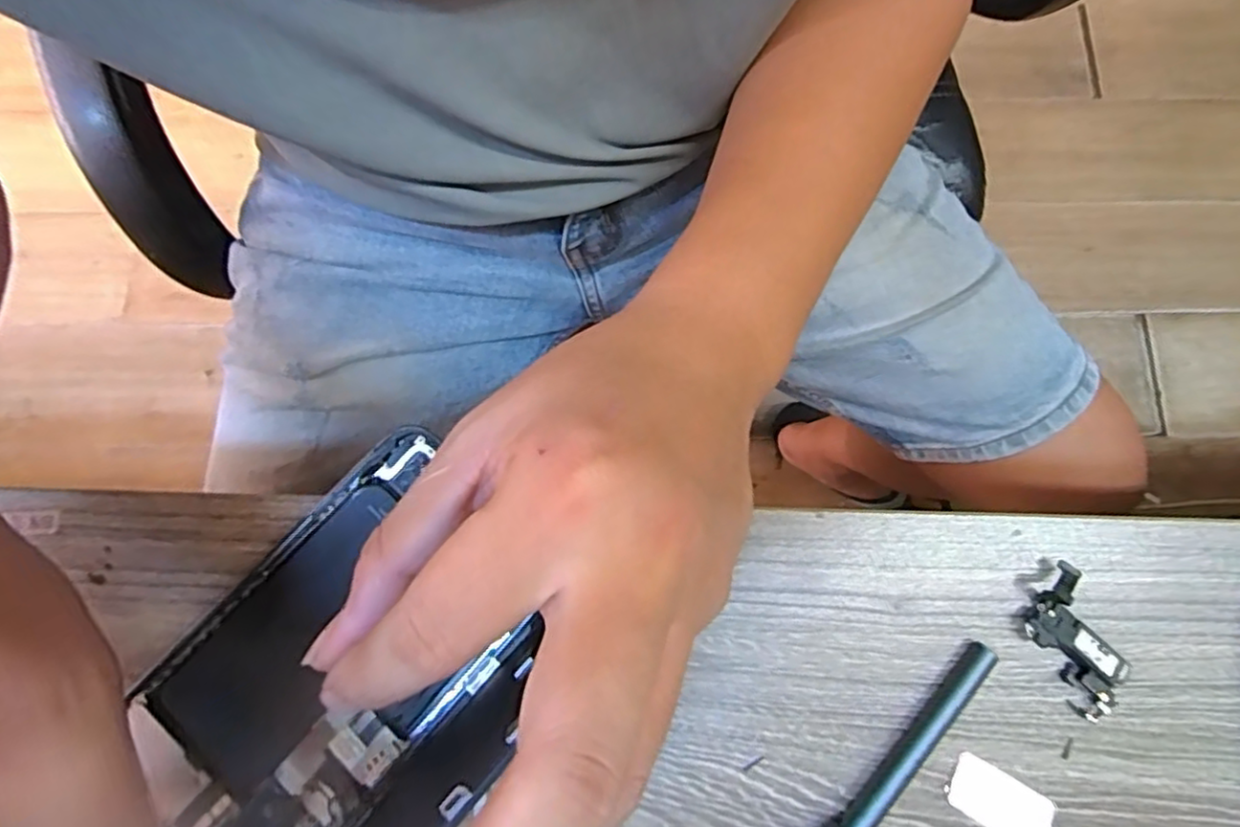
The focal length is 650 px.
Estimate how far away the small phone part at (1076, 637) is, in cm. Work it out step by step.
Edge pixels: (1031, 588), (1098, 720)
True span ≈ 4.7 cm
Apparent span = √((1098 - 1031)² + (720 - 588)²) = 148 px
Distance from the camera = focal length × true span / apparent span = 650 × 4.7 / 148 = 20.6 cm
